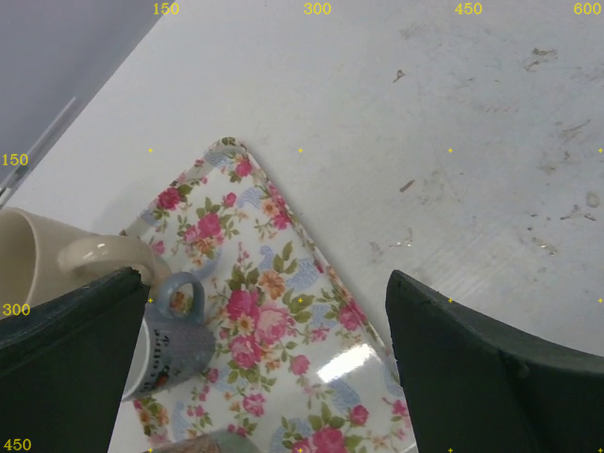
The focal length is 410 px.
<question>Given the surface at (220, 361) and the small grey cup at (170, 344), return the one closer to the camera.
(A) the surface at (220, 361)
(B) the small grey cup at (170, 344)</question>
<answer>B</answer>
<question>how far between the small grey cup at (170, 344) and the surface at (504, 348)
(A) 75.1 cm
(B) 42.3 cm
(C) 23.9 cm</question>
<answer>C</answer>
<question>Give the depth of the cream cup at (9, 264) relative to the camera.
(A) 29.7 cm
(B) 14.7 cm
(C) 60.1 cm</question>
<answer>A</answer>
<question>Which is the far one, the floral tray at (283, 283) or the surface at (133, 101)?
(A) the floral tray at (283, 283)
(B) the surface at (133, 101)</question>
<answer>B</answer>
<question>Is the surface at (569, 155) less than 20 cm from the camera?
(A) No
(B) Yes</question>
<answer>A</answer>
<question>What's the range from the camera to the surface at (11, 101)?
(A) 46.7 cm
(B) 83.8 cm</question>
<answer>A</answer>
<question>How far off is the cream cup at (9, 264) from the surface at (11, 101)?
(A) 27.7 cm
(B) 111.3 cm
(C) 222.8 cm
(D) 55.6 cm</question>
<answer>A</answer>
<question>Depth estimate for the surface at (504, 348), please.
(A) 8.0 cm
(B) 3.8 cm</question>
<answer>A</answer>
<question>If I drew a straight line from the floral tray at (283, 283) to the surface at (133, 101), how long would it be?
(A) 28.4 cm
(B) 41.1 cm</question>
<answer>A</answer>
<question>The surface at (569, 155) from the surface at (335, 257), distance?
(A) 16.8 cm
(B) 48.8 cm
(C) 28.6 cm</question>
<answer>A</answer>
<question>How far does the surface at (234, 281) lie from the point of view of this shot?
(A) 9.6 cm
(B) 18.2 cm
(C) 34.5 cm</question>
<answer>C</answer>
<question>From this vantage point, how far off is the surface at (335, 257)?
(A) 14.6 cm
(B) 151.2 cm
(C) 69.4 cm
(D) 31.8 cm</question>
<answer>D</answer>
